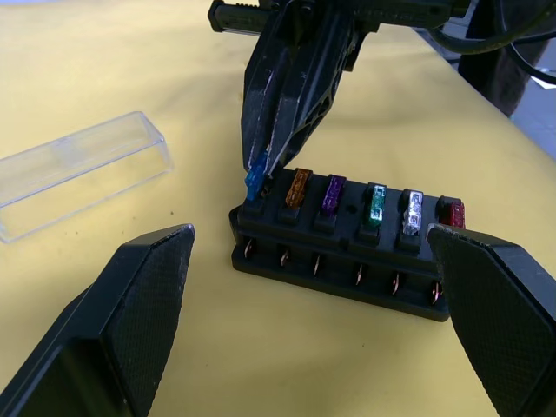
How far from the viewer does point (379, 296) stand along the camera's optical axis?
0.14m

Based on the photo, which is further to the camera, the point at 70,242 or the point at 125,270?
the point at 70,242

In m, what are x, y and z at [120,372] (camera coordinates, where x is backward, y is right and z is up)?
(-0.061, -0.029, -0.029)

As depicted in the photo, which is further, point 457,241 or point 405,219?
point 405,219

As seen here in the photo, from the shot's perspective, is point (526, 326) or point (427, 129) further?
point (427, 129)

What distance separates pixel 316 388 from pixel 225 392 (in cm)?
3.2

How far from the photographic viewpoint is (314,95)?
5.10 inches

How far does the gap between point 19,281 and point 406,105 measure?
9.99 inches

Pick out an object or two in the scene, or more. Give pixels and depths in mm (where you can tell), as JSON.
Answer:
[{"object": "clear cover", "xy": [80, 171]}, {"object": "black fuse box", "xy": [342, 243], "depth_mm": 140}]

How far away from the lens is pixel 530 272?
67 mm

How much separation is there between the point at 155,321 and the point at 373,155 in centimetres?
17.0

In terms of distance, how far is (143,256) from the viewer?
73mm

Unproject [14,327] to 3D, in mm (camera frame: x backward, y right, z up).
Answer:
(-135, -106, -47)

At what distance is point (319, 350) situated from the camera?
5.24 inches

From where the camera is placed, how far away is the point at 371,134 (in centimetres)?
22.5

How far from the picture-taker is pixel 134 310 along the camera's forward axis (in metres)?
0.07

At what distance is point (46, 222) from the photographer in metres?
0.17

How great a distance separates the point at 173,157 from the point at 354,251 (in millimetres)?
121
